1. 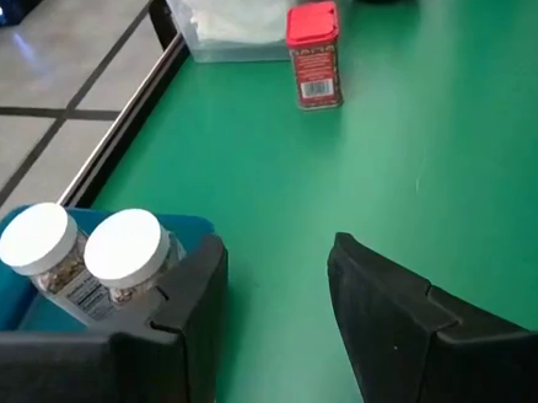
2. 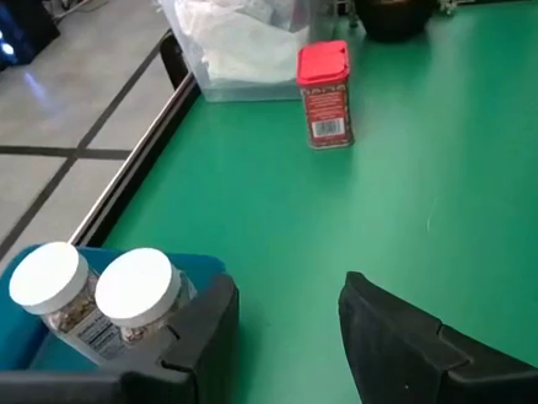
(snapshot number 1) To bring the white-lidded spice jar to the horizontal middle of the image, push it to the right.
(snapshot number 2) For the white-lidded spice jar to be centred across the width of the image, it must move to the right.
